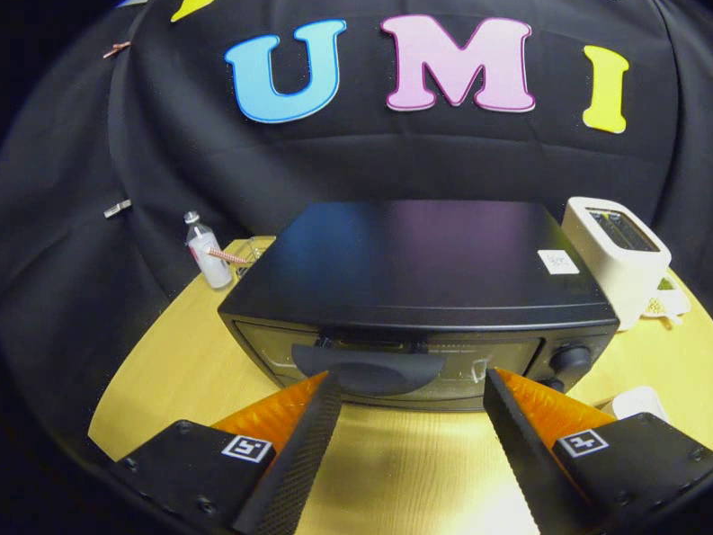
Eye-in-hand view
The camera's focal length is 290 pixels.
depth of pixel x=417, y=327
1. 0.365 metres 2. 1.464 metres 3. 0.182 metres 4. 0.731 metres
3
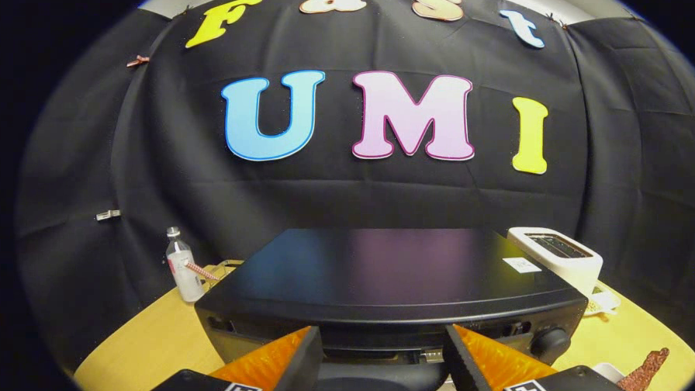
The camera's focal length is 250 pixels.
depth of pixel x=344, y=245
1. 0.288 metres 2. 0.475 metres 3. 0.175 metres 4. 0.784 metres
1
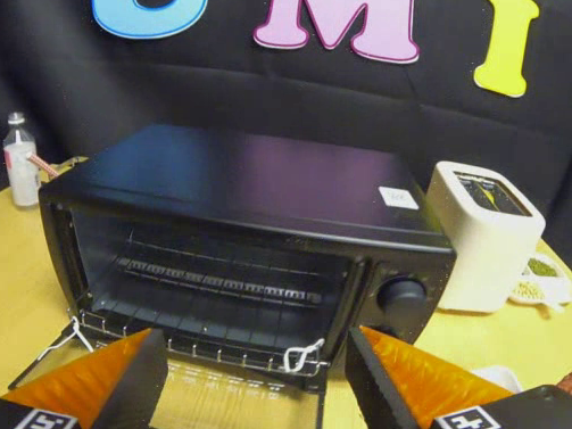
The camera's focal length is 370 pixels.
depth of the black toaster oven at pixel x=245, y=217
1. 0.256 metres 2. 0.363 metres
1
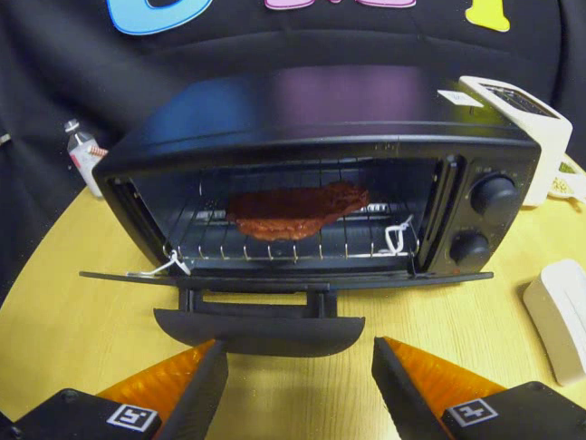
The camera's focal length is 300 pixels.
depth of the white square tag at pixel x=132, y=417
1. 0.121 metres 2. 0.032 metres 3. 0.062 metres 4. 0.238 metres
3
